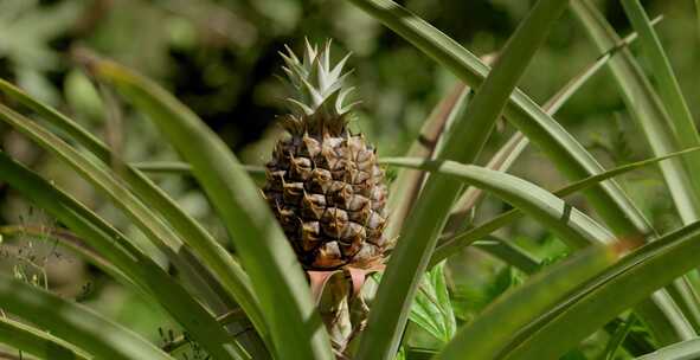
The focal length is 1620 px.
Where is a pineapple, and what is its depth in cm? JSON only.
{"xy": [325, 172], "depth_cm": 149.2}
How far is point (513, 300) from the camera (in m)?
1.092
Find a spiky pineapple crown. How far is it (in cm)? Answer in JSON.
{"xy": [316, 91], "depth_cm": 153.9}
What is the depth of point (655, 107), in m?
1.696
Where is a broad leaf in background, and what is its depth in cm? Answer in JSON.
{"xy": [435, 306], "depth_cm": 146.7}
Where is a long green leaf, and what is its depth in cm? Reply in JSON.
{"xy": [520, 198], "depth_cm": 133.2}
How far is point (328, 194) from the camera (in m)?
1.496
